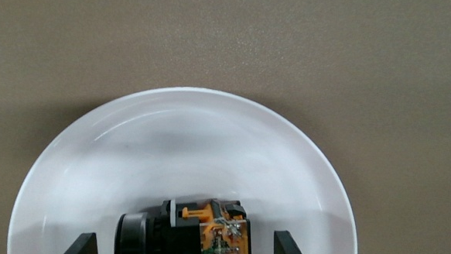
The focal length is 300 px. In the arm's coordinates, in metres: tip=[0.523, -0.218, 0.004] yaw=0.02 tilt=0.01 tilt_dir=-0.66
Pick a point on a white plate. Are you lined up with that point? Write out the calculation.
White plate: pixel (152, 146)
Where the gripper would land: (185, 237)
Error right in the image ≈ -0.018 m
Error up in the image ≈ 0.049 m
Image right, in the arm's axes = (cos(yaw), sin(yaw)) = (cos(0.02), sin(0.02)) = (1.000, 0.020)
Image up, in the arm's axes = (-sin(yaw), cos(yaw)) = (-0.020, 1.000)
Move = error right · image right + error up · image up = -0.018 · (1.000, 0.020) + 0.049 · (-0.020, 1.000) = (-0.019, 0.049) m
Target = tip + move = (0.523, -0.218) + (-0.019, 0.049) = (0.504, -0.169) m
Length of the move = √((-0.019)² + 0.049²) = 0.053 m
Lined up (within 0.02 m)? 0.053 ≥ 0.02, so no
